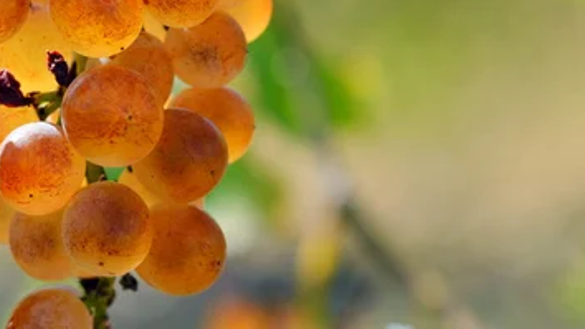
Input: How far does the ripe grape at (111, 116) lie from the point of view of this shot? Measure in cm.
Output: 24.8 centimetres.
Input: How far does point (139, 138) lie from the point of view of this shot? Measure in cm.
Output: 25.0 centimetres.
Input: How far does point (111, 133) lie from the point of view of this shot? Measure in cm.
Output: 24.8 centimetres.
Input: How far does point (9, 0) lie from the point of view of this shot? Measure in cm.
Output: 25.3 centimetres.
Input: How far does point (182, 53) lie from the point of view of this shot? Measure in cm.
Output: 27.2 centimetres.
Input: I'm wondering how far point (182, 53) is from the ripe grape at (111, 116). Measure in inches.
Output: 1.1 inches.
